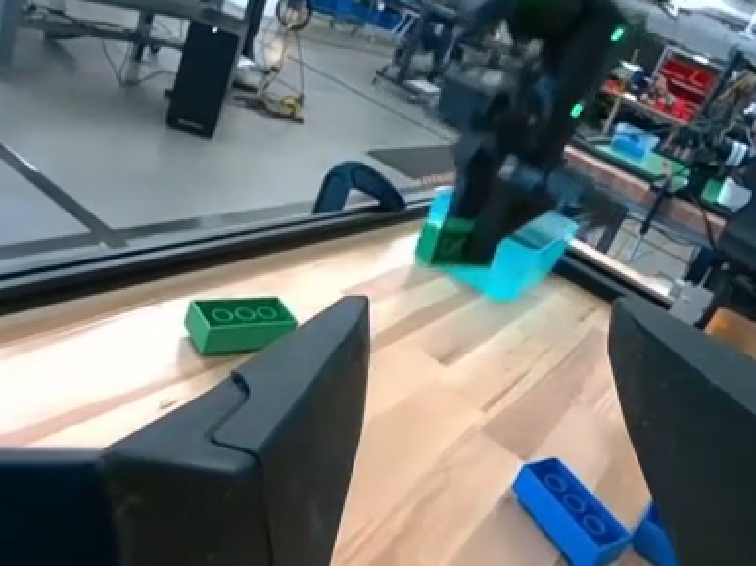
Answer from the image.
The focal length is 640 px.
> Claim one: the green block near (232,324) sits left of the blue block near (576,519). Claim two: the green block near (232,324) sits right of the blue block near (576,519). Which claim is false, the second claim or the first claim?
The second claim.
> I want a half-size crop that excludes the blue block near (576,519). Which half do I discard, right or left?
Right.
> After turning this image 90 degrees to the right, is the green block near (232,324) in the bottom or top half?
Top.
